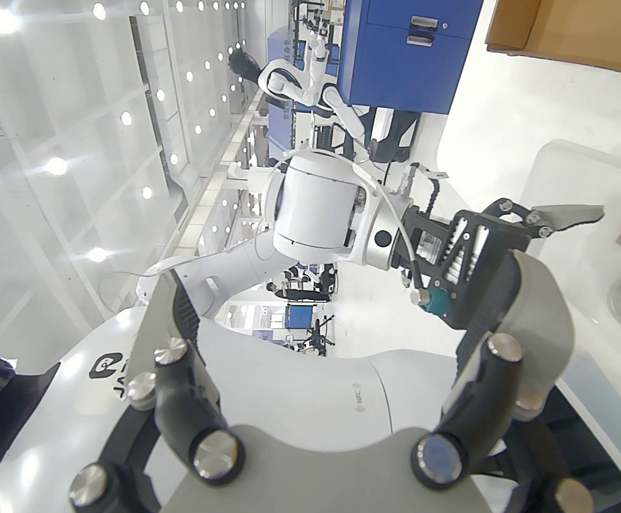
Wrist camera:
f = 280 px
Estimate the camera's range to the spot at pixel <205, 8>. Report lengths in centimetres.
513.6 cm

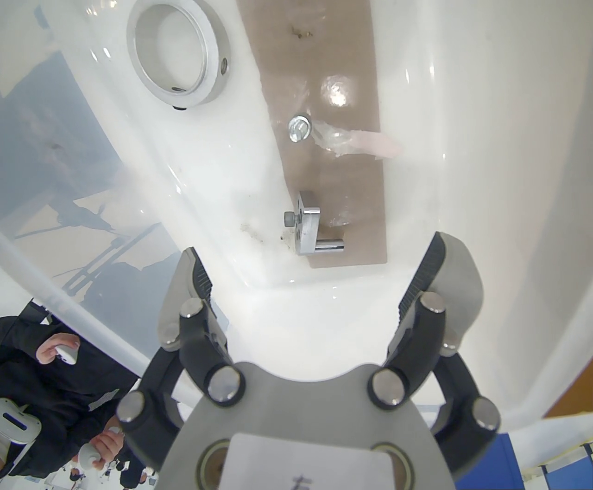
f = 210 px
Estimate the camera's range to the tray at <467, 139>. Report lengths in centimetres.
12.0 cm

